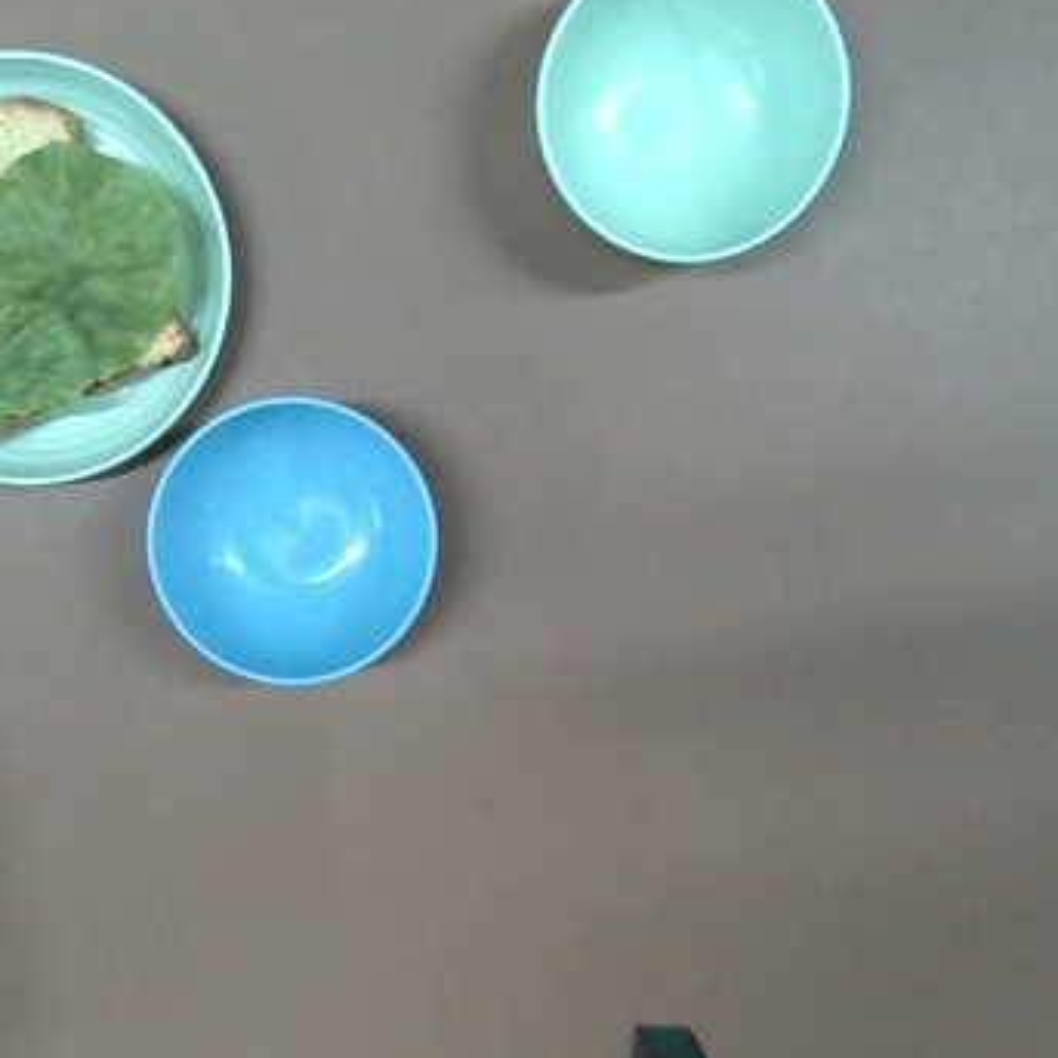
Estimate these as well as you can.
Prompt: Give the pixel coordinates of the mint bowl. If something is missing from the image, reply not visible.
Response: x=692, y=97

